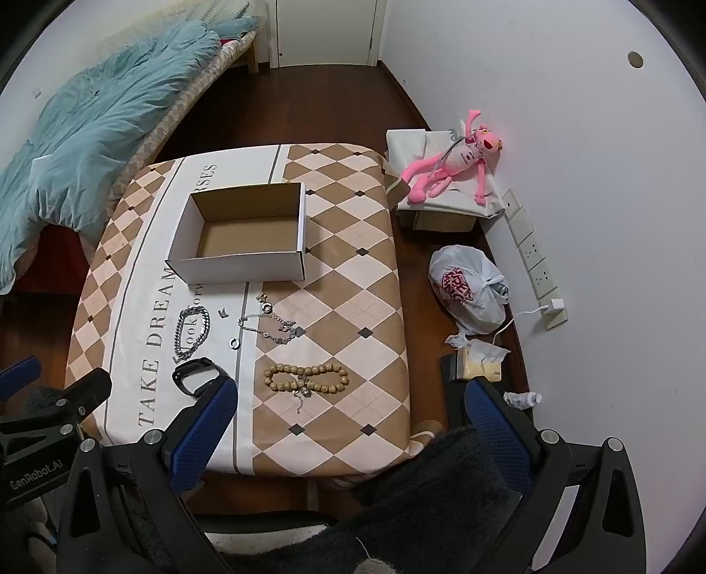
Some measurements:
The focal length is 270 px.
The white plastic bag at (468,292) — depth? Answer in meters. 0.687 meters
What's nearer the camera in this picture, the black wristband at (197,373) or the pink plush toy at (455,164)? The black wristband
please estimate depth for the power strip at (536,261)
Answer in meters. 0.637 meters
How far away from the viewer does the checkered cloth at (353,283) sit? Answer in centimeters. 36.9 centimeters
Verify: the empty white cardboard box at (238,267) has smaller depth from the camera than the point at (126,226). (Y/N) Y
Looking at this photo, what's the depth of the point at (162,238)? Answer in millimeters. 378 millimeters
